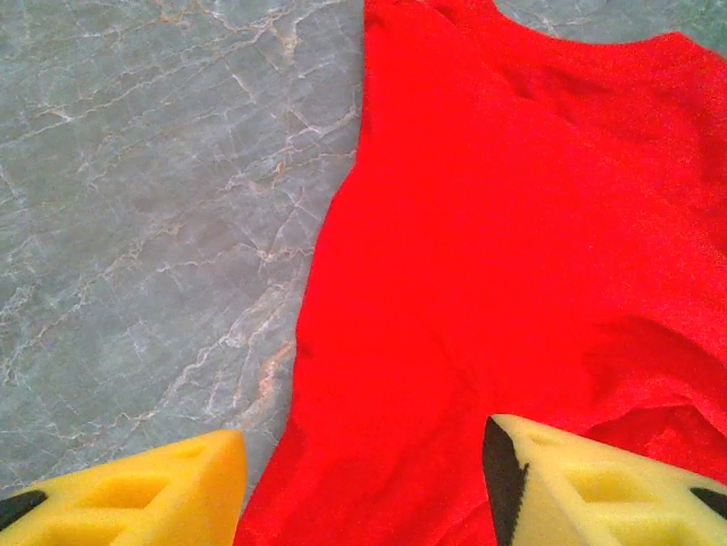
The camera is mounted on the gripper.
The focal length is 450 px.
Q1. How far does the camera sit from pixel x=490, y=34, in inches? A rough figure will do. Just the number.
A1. 11

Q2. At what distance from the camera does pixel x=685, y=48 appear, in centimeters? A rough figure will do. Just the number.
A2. 28

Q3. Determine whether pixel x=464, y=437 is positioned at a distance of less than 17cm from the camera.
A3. No

